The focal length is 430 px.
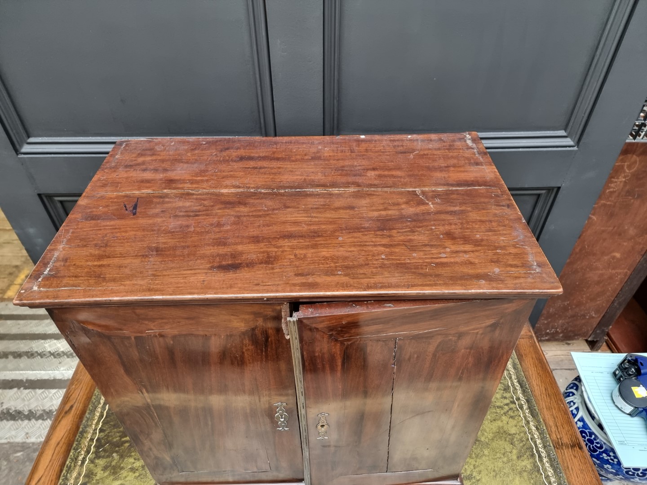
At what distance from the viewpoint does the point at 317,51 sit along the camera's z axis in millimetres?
931

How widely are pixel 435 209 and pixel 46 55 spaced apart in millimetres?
891

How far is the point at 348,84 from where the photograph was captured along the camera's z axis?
3.24 ft

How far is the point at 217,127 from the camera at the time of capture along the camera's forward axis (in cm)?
105

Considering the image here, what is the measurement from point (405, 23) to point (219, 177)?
52 centimetres

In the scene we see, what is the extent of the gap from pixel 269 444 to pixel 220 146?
1.98 ft

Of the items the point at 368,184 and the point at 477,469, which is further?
the point at 477,469

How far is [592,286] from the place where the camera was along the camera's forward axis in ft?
4.76

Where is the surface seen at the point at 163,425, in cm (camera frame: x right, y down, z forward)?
(-30, 34, 80)

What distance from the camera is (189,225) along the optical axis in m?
0.69

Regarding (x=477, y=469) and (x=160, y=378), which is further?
(x=477, y=469)

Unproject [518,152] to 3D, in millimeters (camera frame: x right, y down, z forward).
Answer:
(490, -226, 1082)

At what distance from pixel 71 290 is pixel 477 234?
601mm

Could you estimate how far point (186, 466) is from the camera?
0.90m

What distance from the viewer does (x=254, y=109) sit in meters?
1.02

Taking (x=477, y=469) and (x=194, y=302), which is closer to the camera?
(x=194, y=302)

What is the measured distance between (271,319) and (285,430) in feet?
1.02

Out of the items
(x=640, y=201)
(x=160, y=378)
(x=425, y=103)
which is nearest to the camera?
(x=160, y=378)

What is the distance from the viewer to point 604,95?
1.00m

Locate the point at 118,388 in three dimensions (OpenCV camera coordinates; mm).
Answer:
(-346, 246, 727)

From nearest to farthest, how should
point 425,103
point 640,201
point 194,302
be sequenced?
point 194,302 < point 425,103 < point 640,201

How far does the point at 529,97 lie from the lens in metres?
1.02

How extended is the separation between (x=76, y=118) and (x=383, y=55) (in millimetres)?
735
